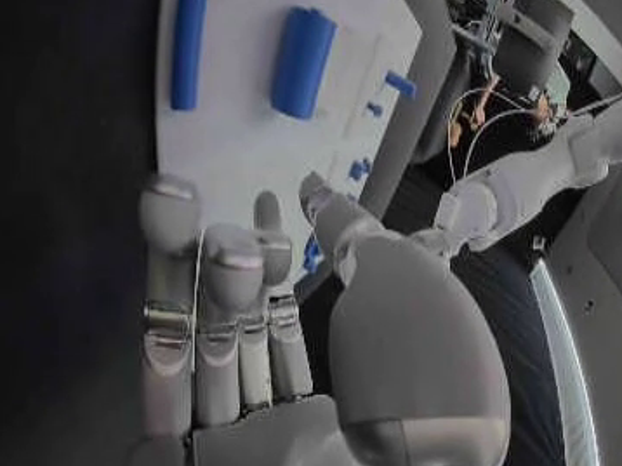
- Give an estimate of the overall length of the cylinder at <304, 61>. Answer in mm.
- 60mm
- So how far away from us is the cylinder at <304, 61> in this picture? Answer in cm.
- 12.8cm
